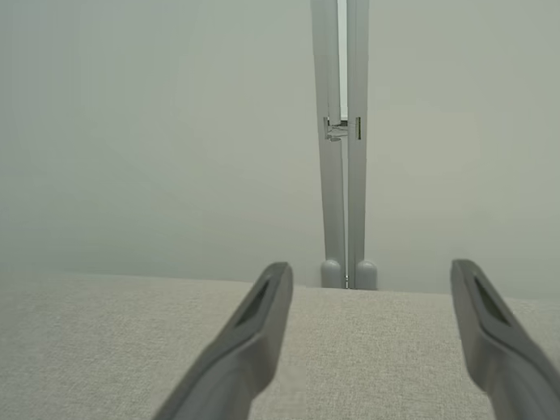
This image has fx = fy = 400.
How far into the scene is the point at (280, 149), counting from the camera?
67.9cm from the camera.
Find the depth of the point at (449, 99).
57.1cm.
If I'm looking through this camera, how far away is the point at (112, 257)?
It's roughly 86.9cm from the lens.
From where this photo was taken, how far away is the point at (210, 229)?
I'd estimate 77.8cm.
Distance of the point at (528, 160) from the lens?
Estimated at 56.6cm.
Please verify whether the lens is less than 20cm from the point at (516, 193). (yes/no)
no
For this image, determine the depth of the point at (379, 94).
The camera is 60.1cm from the point at (379, 94).
